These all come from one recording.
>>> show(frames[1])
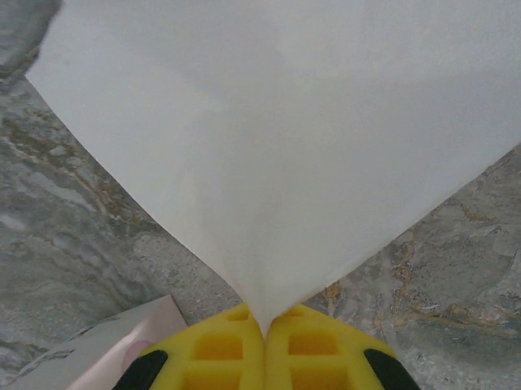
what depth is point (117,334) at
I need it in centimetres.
21.9 centimeters
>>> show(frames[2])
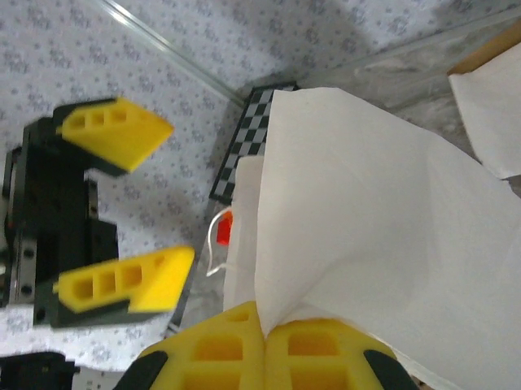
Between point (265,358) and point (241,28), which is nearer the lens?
point (265,358)
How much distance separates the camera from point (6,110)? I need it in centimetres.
65.9 centimeters
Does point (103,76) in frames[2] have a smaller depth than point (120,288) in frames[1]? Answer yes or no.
no
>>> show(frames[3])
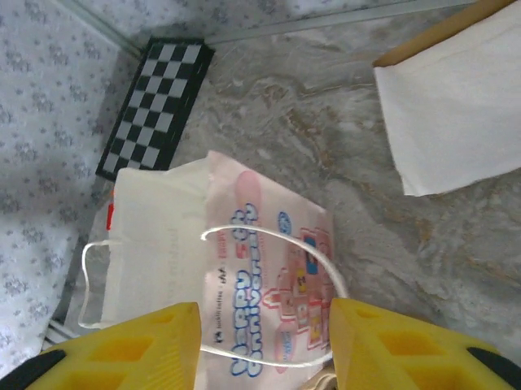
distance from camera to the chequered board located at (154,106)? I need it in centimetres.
69.9 centimeters
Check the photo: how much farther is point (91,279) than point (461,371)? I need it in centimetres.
67.5 centimeters
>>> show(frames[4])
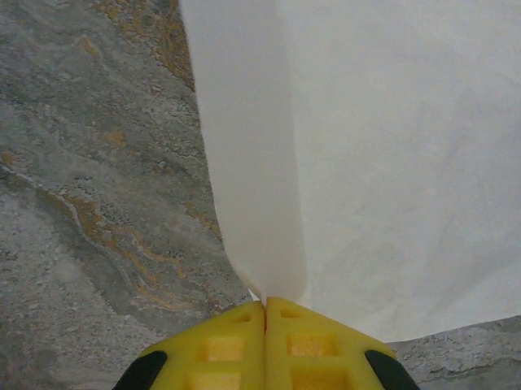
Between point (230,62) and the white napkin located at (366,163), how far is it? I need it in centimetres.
8.1 centimeters
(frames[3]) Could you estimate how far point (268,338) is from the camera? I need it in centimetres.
27.3 centimeters
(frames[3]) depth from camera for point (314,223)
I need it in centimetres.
41.9 centimeters
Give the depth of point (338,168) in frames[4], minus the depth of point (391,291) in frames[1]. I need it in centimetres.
-5.1 centimeters
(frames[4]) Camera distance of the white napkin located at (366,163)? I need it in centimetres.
15.9 centimeters
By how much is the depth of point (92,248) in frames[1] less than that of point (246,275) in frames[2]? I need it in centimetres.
8.6 centimeters
